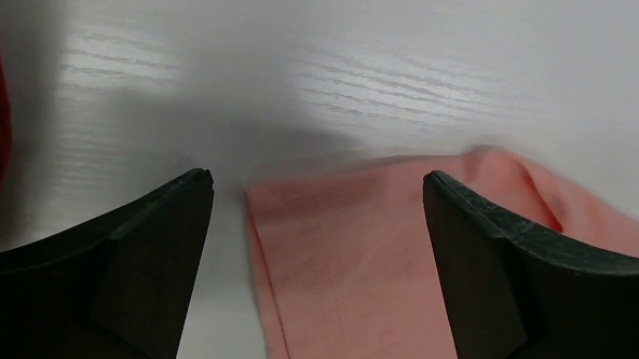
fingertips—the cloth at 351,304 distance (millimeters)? 72
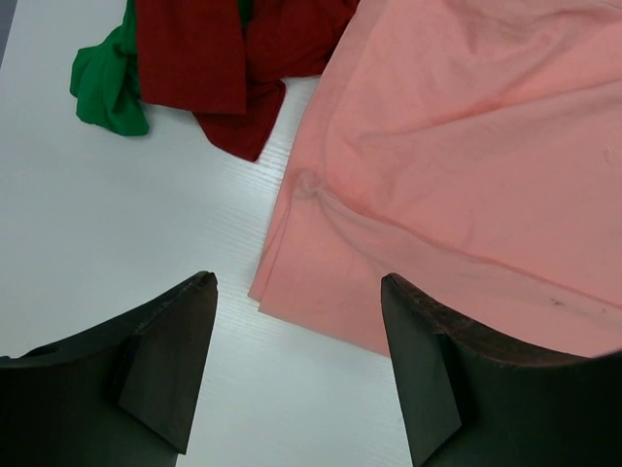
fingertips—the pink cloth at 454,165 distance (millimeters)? 207
